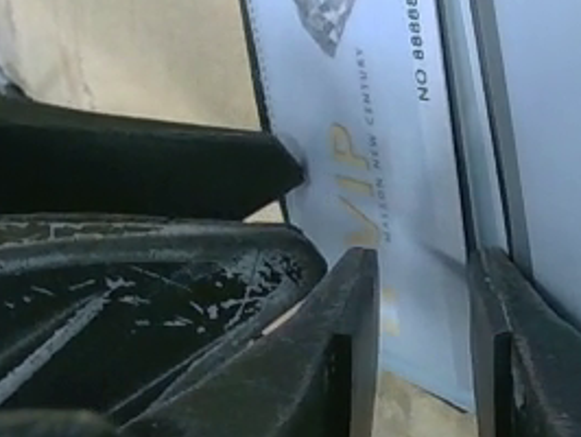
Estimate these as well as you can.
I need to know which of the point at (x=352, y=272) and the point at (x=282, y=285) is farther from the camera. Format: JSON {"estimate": "point at (x=282, y=285)"}
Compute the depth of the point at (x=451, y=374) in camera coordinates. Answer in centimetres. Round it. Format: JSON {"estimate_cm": 17}
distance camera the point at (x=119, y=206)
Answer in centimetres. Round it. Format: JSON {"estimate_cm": 18}
